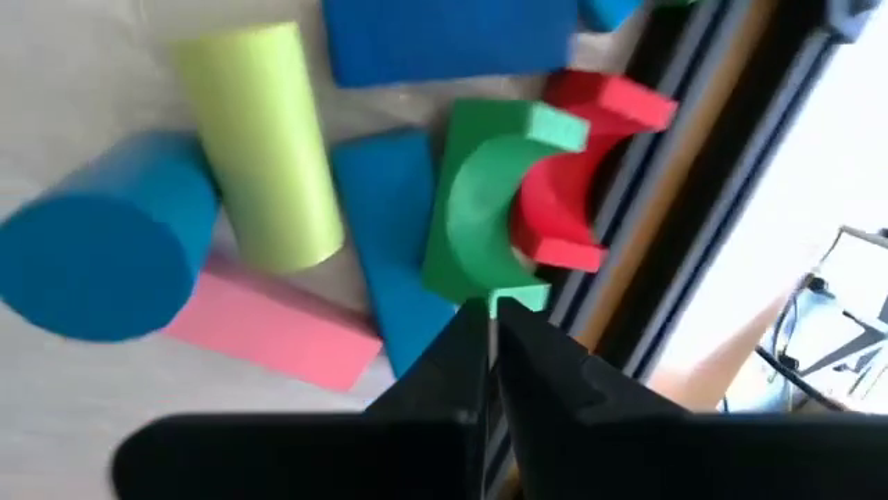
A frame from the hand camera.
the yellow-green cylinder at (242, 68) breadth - 27 mm
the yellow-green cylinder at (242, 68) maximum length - 58 mm
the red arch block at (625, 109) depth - 136 mm
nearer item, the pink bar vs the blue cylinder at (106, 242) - The blue cylinder
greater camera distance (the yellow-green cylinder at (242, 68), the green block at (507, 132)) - The green block
